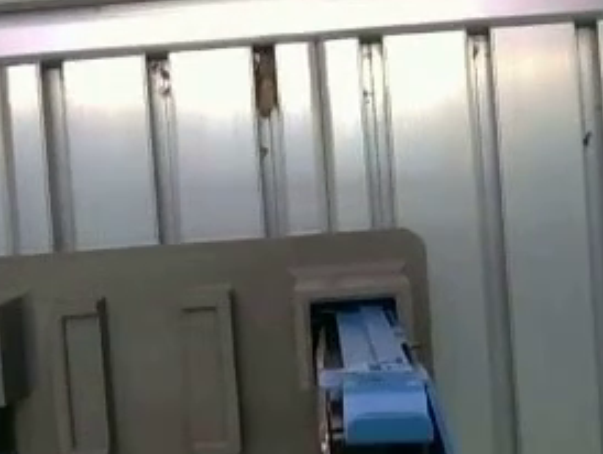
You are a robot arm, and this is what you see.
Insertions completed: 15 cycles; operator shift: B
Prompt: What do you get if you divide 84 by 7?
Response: 12

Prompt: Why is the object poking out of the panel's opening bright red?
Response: It's actually blue, not red.

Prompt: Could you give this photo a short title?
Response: Panel Against a Ribbed Metal Wall

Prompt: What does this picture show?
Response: A grey-brown panel with rectangular recesses and a blue object in one opening stands in front of a shiny, ribbed metal surface with some brownish marks.

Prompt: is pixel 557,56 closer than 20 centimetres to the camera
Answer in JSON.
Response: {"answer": false}

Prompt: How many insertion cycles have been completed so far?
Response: 15 cycles have been completed.

